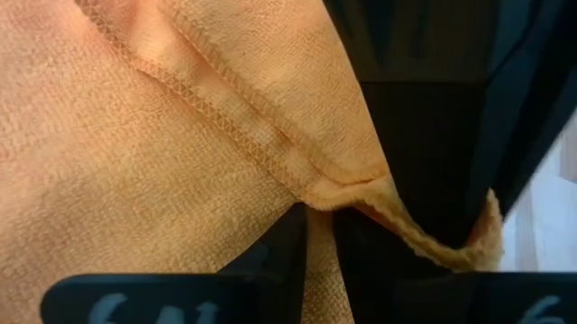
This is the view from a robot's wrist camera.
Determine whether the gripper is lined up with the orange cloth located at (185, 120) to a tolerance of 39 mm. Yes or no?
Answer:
No.
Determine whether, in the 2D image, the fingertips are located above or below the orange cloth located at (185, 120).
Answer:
Below.
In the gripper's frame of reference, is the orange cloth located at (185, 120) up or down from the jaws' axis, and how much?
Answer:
Up by 33 mm.
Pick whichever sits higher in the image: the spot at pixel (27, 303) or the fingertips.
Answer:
The fingertips.
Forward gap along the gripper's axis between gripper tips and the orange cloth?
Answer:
14 mm.
